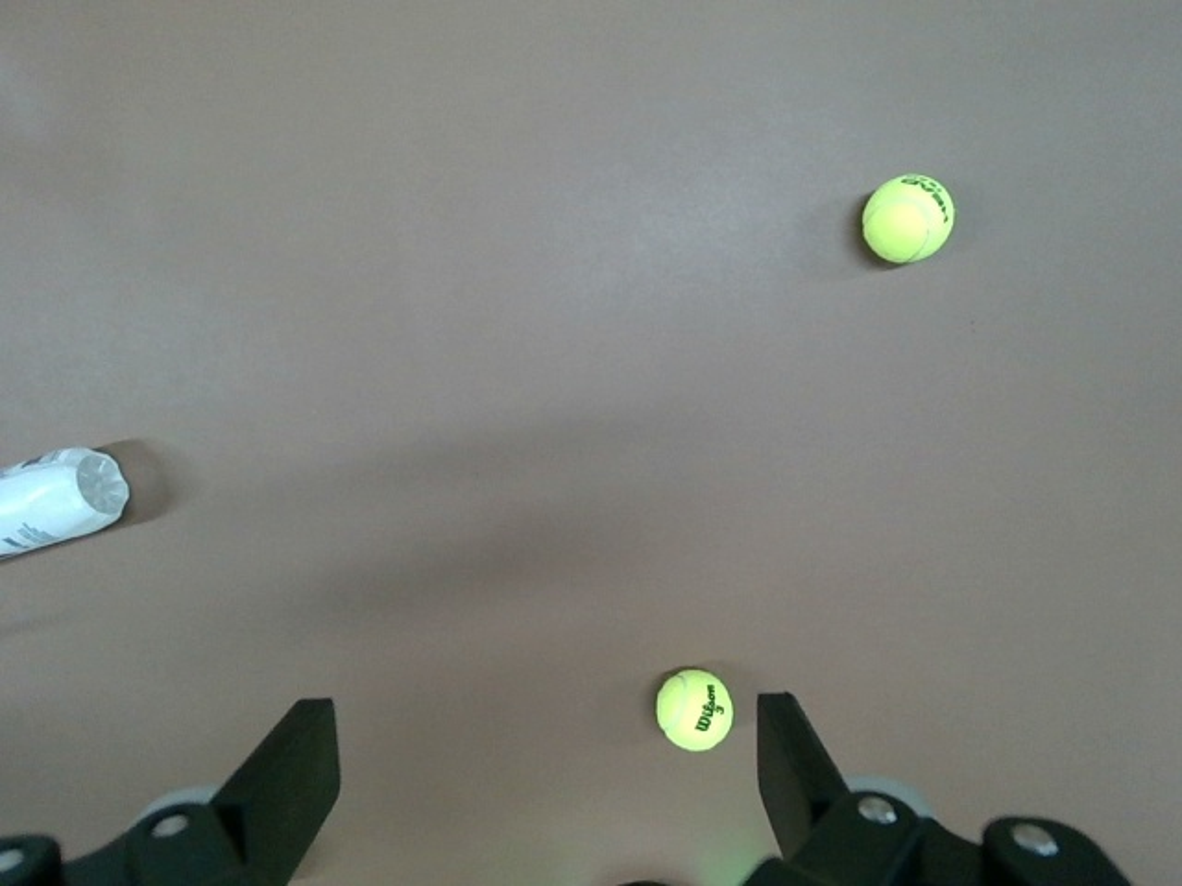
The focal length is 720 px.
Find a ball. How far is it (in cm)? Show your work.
Location: (909, 216)
Opposite edges: (869, 199), (946, 238)
Size in pixels = √((946 − 869)² + (238 − 199)²) = 86 px
Physical size ≈ 6.5 cm
Depth = focal length × physical size ÷ size in pixels = 720 × 6.5 ÷ 86 = 54.4 cm
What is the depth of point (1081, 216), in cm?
58.3
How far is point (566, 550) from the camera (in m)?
0.65
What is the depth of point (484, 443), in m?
0.63
